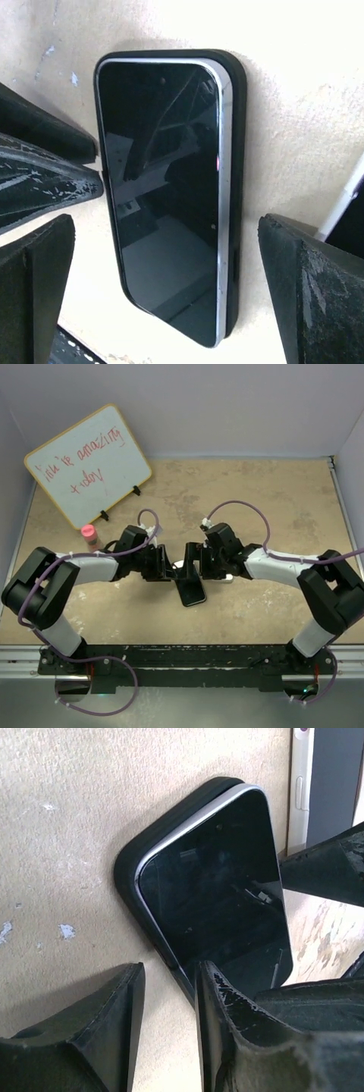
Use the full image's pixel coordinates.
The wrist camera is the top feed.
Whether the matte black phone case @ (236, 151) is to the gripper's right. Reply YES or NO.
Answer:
YES
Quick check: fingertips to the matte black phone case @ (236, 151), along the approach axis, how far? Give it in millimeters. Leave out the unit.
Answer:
14
